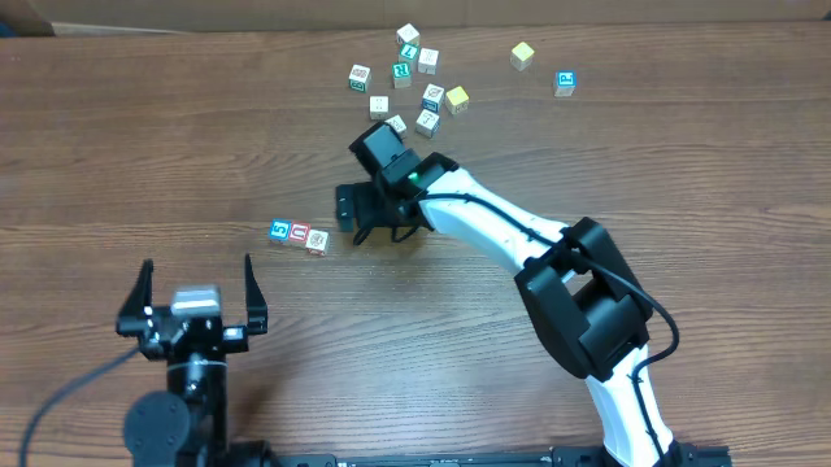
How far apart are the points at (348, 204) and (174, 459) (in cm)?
43.6
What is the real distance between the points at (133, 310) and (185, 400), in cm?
13.9
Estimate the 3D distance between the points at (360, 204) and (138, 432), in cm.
42.3
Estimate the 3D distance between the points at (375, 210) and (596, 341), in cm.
39.2
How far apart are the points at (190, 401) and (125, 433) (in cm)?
5.5
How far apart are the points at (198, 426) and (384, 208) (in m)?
0.375
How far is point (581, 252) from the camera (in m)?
0.552
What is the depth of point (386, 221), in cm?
83.1
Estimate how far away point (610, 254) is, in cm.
52.1
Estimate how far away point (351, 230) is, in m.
0.848
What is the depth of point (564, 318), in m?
0.509
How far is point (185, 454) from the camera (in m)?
0.510
